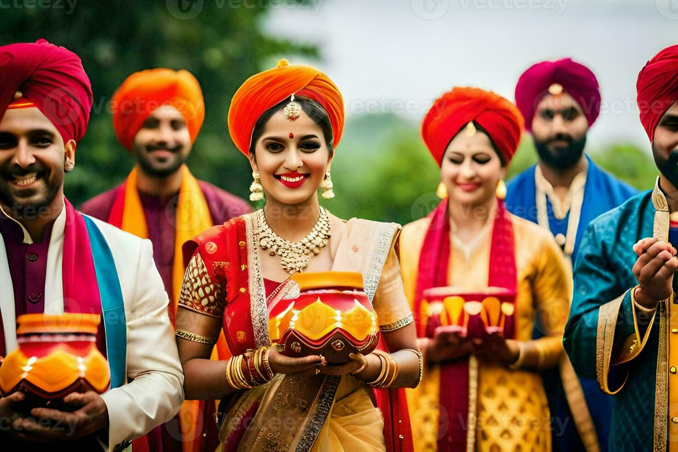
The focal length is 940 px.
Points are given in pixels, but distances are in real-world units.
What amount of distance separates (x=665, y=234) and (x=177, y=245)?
254 cm

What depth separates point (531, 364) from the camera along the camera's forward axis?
4945 millimetres

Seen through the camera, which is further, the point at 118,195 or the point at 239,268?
the point at 118,195

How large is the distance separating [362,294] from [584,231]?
176 cm

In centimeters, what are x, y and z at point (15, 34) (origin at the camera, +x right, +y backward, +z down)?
(-189, -548, -112)

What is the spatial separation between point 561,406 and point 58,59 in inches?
122

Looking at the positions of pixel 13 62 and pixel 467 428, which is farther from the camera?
pixel 467 428

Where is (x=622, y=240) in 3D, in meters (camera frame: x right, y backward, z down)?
(1.40, -4.62, 0.07)

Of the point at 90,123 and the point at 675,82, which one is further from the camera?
the point at 90,123

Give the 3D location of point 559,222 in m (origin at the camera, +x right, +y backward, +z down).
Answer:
(1.23, -5.20, -0.02)

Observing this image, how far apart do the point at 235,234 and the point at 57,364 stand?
105 centimetres

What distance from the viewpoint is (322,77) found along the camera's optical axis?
14.4 feet

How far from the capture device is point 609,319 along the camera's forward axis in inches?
173

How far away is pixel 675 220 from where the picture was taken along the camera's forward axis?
459 cm

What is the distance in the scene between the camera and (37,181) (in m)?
4.14

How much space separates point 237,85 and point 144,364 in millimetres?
2023

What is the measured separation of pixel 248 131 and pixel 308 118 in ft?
0.99

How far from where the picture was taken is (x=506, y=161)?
203 inches

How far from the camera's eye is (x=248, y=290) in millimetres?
4215

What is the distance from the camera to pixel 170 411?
4.11 meters

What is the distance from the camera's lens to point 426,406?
4.99m
